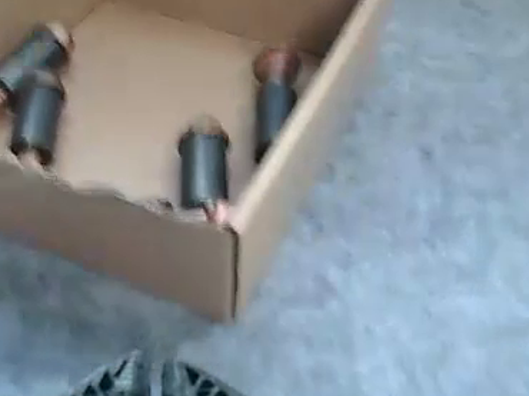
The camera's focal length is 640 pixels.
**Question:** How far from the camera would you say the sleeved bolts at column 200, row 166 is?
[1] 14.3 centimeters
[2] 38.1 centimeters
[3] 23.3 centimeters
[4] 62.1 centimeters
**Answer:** 3

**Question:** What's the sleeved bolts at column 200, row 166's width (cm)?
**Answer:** 1.7 centimeters

